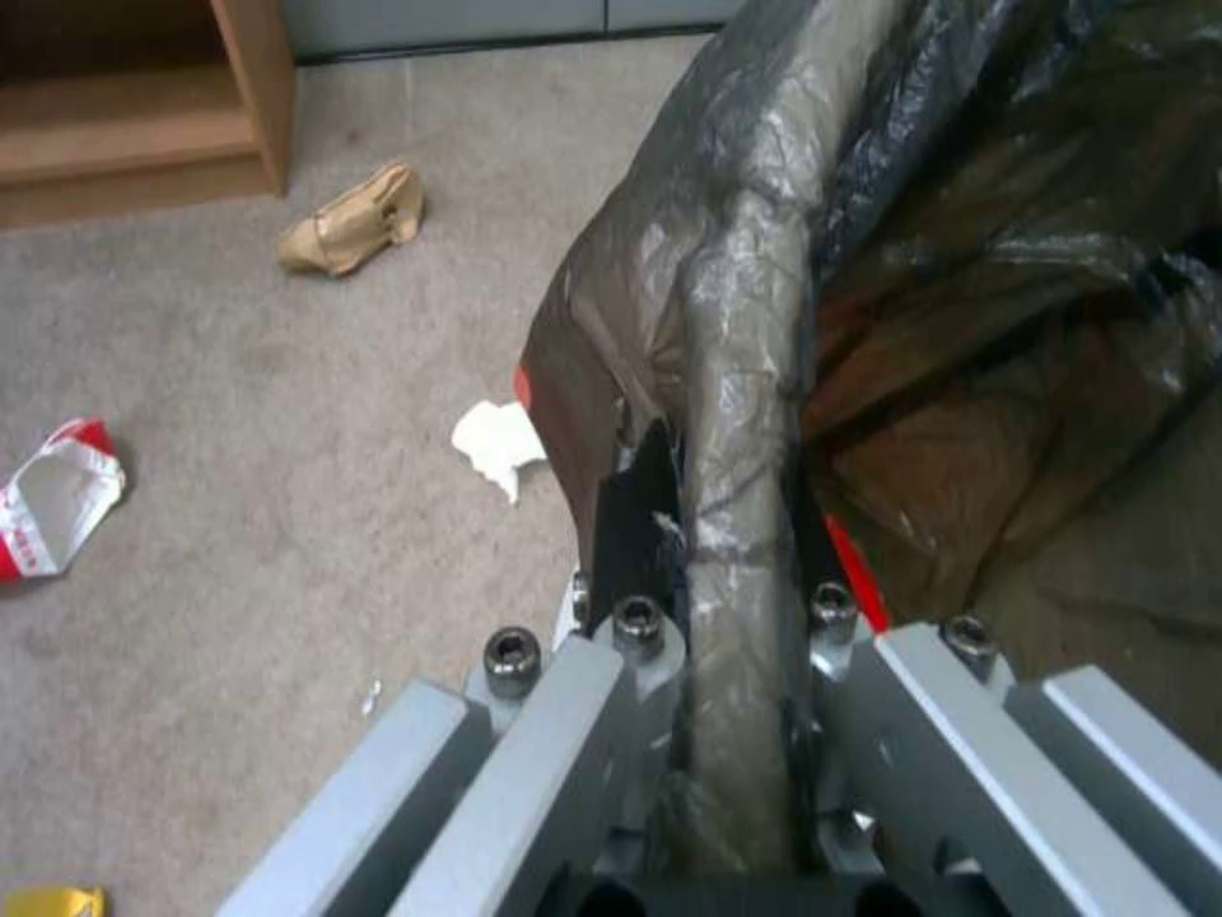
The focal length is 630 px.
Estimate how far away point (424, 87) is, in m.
1.060
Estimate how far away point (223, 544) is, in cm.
61.1
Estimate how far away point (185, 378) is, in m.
0.714
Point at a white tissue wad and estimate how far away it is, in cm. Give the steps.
Pixel: (500, 446)
Edge pixels: (469, 408), (526, 465)
Apparent size = √((526 - 469)² + (465 - 408)²) = 81 px
True size ≈ 8.1 cm
Depth = focal length × true size / apparent size = 630 × 8.1 / 81 = 63.0 cm
